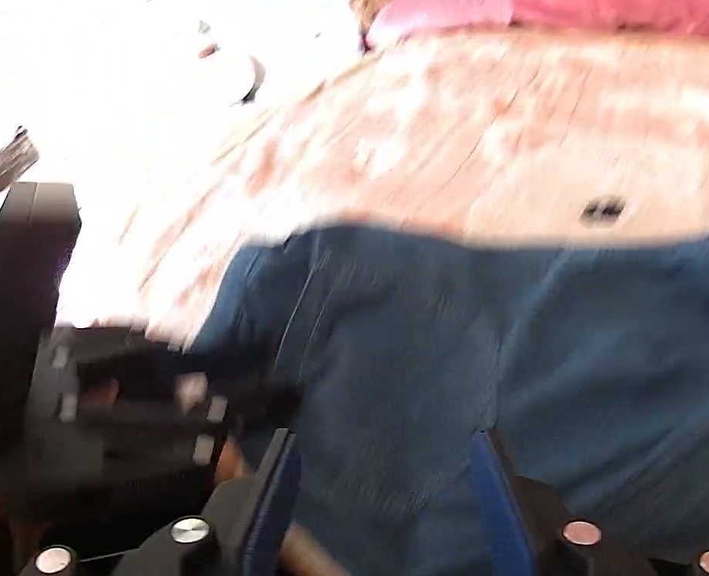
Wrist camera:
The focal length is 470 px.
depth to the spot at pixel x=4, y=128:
1202 millimetres.
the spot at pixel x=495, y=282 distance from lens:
238 millimetres.
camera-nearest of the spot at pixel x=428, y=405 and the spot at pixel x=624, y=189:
The spot at pixel x=428, y=405.
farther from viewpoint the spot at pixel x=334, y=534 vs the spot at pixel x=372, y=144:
The spot at pixel x=372, y=144.
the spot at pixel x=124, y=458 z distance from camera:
140 millimetres.
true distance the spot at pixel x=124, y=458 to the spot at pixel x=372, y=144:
427 millimetres.
